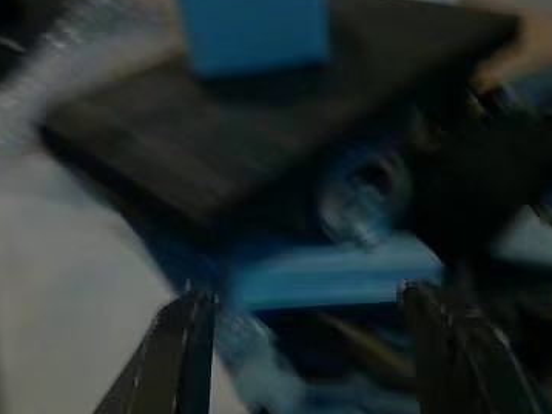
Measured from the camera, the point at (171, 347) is 9cm away.
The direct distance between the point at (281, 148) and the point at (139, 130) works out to 7cm.
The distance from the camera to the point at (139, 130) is 30cm.
